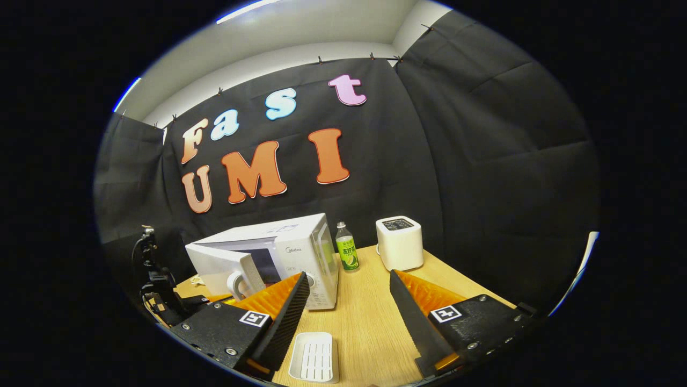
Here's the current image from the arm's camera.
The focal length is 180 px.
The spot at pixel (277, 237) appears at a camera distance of three hundred fourteen millimetres.
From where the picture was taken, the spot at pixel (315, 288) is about three hundred eleven millimetres away.
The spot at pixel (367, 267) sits five hundred fifty-one millimetres from the camera.
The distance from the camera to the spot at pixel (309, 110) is seven hundred sixty-two millimetres.
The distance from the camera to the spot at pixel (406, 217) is five hundred sixty-nine millimetres.
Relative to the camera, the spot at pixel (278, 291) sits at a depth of one hundred four millimetres.
